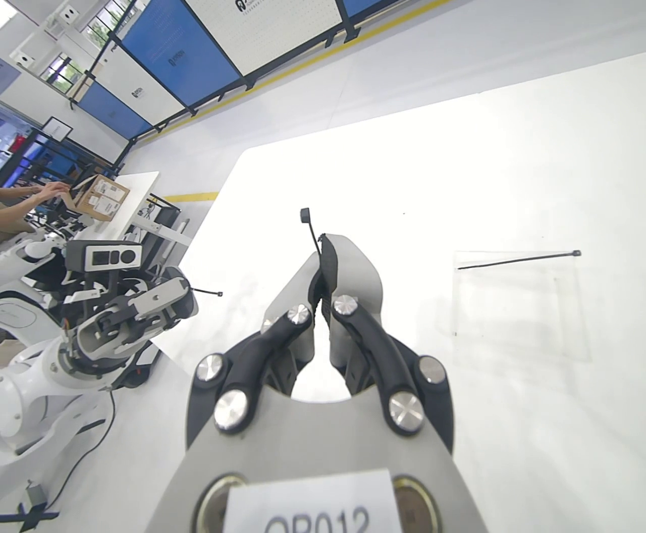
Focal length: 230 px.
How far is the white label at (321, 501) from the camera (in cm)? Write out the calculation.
Physical size ≈ 3.3 cm
Endpoints: (227, 501), (395, 501)
Size in pixels = 395 - 227 = 168 px
Distance = focal length · physical size / size in pixels = 230 · 3.3 / 168 = 4.5 cm
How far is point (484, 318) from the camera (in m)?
0.241
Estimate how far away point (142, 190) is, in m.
1.286
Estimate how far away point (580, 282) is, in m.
0.218
